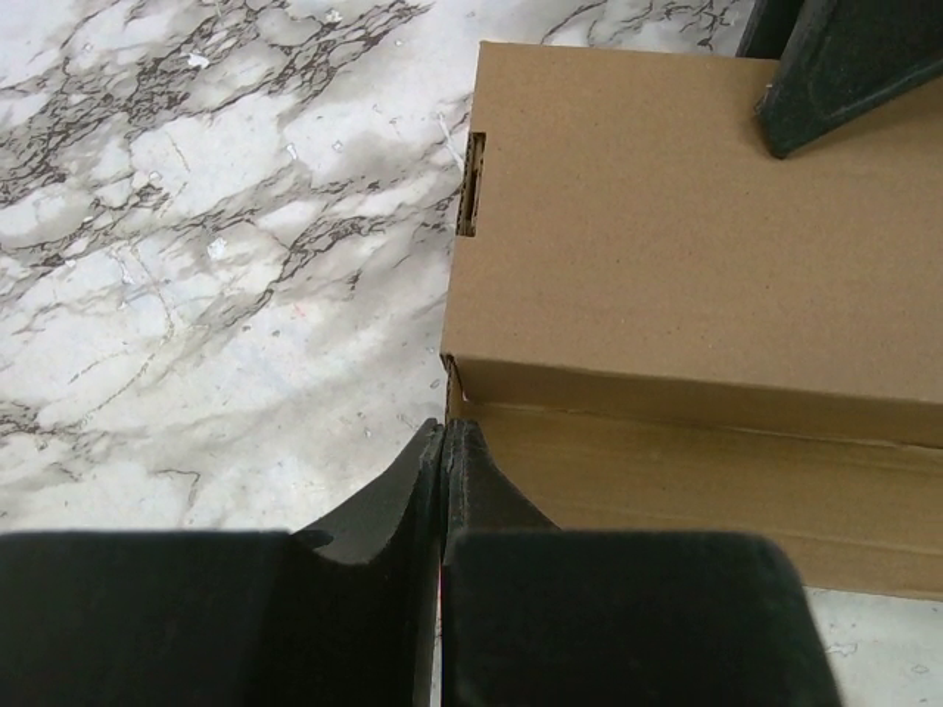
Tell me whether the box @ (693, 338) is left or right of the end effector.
That's right.
